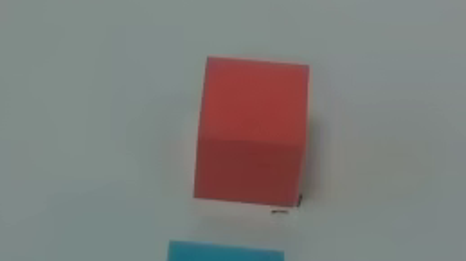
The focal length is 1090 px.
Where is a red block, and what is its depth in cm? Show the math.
Position in the image: (252, 123)
Edge pixels: (246, 200), (259, 61)
Apparent span = sqrt((259 - 246)^2 + (200 - 61)^2) = 140 px
True span ≈ 5.5 cm
Depth = focal length * true span / apparent span = 1090 * 5.5 / 140 = 42.8 cm
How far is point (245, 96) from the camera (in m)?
0.42
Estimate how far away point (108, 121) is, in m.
0.47
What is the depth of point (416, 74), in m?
0.48
